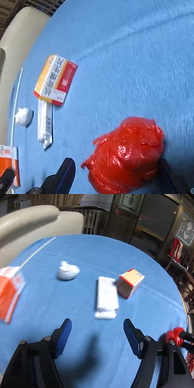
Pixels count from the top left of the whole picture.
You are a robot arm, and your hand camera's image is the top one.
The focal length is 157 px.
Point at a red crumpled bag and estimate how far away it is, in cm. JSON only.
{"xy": [126, 155], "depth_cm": 10.8}
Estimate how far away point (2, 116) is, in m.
0.62
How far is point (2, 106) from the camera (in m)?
0.62
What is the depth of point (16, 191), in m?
0.40
